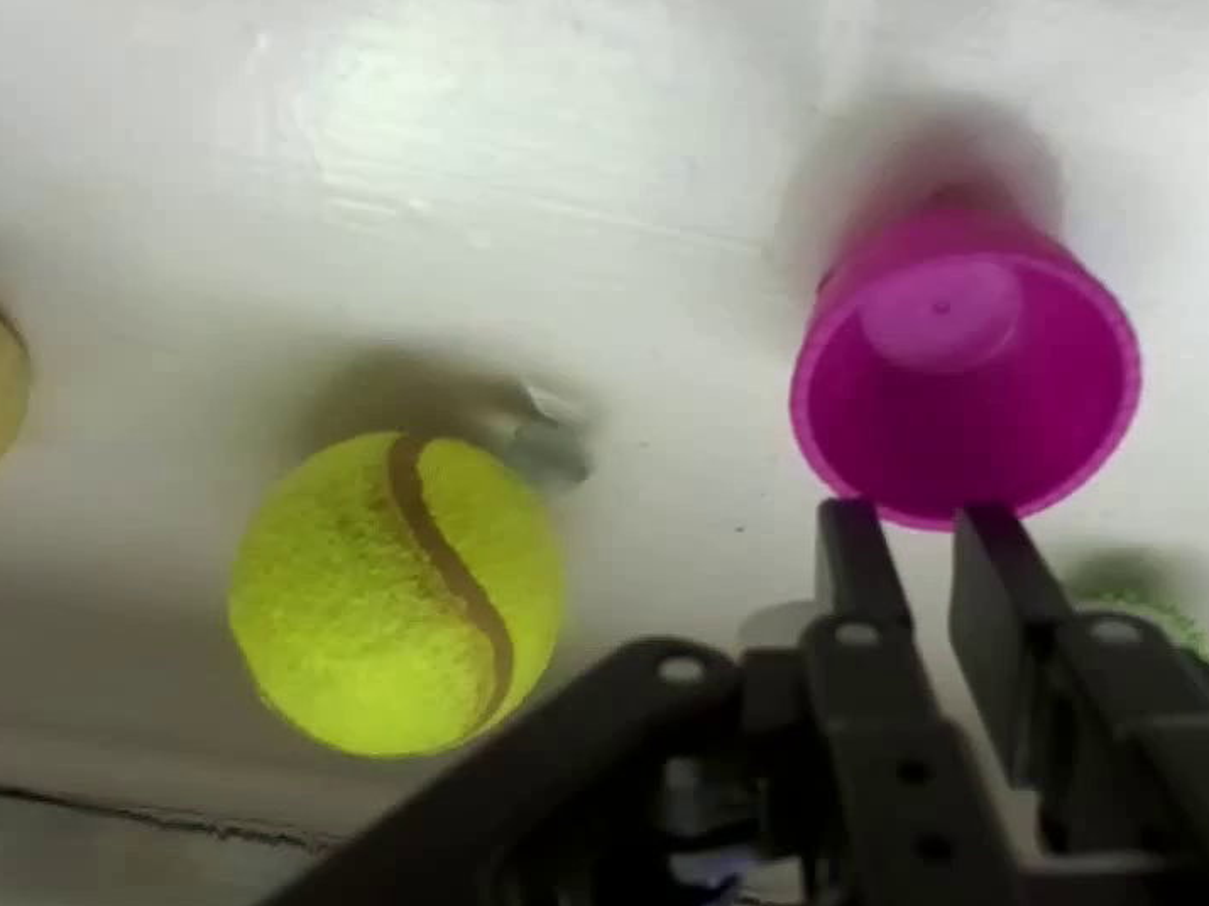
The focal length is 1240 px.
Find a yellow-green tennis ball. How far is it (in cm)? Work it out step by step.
Position in the image: (396, 592)
Endpoints: (248, 668), (546, 519)
Span in the image = sqrt((546 - 248)**2 + (668 - 519)**2) = 333 px
Real span ~ 6.0 cm
Depth = focal length * real span / span in the image = 1240 * 6.0 / 333 = 22.3 cm
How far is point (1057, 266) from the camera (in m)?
0.195
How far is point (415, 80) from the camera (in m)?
0.217
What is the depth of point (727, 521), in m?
0.276
